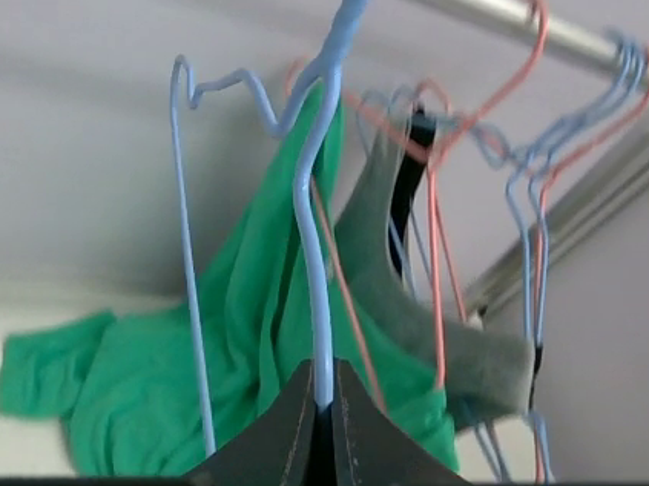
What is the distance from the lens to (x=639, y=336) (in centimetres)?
83.1

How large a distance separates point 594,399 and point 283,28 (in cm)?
69.7

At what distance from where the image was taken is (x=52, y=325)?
626mm

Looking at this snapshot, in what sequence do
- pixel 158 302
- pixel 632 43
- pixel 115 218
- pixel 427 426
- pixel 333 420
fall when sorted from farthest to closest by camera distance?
pixel 158 302 > pixel 115 218 > pixel 632 43 > pixel 427 426 > pixel 333 420

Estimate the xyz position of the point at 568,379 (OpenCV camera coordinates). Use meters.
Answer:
(0.381, 0.213, 0.915)

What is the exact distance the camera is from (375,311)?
493 millimetres

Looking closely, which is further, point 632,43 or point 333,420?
point 632,43

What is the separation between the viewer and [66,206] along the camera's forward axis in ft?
1.977

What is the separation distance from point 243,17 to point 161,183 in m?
0.193

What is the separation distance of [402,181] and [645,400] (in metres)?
0.538

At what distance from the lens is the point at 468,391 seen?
40.1 cm

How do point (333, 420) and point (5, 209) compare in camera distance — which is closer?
point (333, 420)

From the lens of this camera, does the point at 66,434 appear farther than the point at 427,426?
Yes

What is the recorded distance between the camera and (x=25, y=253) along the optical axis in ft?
2.085

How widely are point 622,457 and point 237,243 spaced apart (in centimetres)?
63.3

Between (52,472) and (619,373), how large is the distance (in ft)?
2.445

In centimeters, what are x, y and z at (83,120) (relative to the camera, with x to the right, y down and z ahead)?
(-20.9, -10.6, 53.6)

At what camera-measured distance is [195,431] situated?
0.521 m

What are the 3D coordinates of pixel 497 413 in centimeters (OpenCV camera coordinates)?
(11.5, 11.3, 38.9)

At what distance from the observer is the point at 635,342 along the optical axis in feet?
2.728

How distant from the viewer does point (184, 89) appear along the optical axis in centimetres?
54.1

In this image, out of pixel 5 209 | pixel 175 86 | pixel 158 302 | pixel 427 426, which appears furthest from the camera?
pixel 158 302

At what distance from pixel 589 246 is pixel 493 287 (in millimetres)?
430
